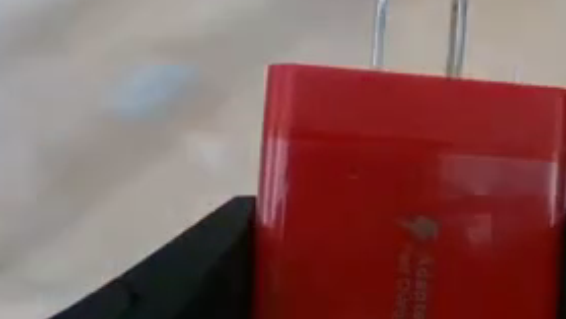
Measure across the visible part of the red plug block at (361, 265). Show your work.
True size ≈ 4.3 cm
Opposite edges: (255, 257), (558, 282)
Size in pixels = √((558 - 255)² + (282 - 257)²) = 304 px
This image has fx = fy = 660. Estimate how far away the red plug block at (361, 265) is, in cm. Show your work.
Depth = focal length · true size / size in pixels = 660 · 4.3 / 304 = 9.3 cm
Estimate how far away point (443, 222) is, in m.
0.093
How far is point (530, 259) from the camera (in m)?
0.092
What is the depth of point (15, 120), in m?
0.353
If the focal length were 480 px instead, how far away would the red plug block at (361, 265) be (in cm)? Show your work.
Depth = focal length · true size / size in pixels = 480 · 4.3 / 304 = 6.8 cm
